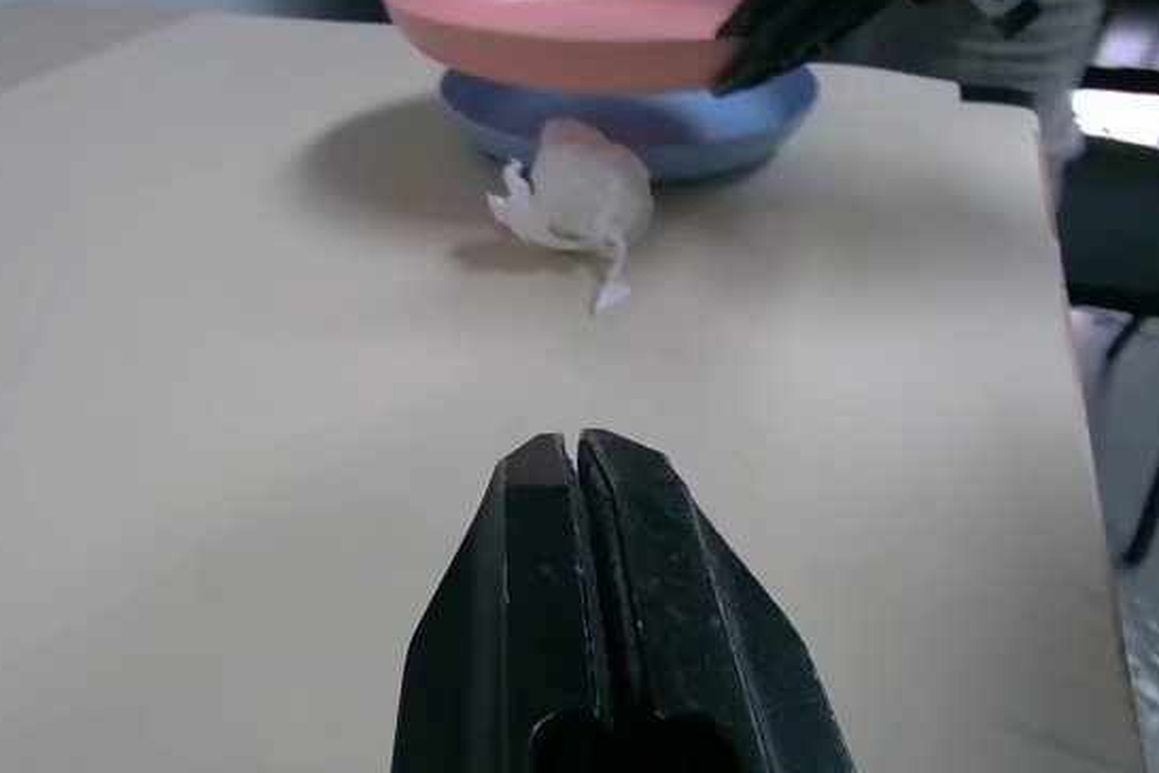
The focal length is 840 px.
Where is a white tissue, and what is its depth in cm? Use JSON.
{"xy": [586, 202], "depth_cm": 31.9}
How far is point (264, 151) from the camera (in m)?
0.42
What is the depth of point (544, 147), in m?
0.33
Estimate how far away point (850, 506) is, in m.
0.22
